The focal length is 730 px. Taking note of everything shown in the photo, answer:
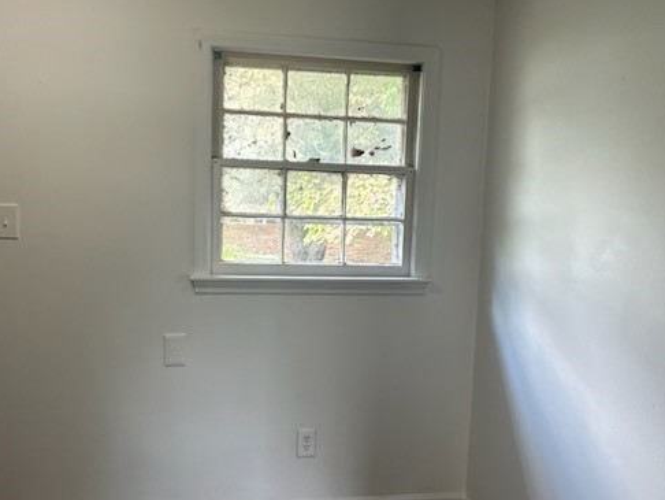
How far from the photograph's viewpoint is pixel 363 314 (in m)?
3.07

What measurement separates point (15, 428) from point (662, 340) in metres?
2.37

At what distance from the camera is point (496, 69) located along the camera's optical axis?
9.84ft

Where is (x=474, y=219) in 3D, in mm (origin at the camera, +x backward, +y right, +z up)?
(-3107, 607, 128)

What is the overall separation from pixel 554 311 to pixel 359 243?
3.09 ft

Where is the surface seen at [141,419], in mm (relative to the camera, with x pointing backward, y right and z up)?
(-2955, -764, -683)

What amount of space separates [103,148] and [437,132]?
132 cm

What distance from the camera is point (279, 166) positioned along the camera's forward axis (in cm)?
298

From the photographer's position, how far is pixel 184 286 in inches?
115

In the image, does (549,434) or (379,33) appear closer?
(549,434)

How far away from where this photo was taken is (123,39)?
2.80 metres

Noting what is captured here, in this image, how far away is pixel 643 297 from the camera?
195cm

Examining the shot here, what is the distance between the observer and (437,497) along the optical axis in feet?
10.5

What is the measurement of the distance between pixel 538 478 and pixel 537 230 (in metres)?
0.88

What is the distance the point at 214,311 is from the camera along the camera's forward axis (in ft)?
9.72

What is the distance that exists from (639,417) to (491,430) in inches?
42.3

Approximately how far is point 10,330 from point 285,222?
3.70ft

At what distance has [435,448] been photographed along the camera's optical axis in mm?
3193

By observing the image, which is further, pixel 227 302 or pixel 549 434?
pixel 227 302

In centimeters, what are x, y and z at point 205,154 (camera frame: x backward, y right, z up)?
(-289, -49, 37)

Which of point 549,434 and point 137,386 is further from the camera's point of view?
point 137,386
